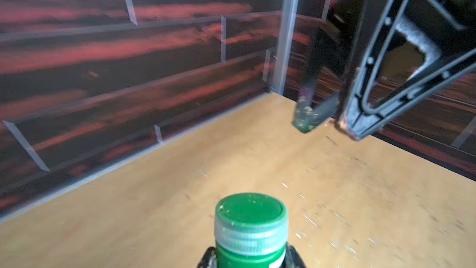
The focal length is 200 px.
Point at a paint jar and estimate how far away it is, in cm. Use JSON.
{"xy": [250, 215], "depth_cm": 7.7}
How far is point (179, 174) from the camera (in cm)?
44.4
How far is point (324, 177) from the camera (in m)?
0.469
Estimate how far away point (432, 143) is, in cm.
55.1
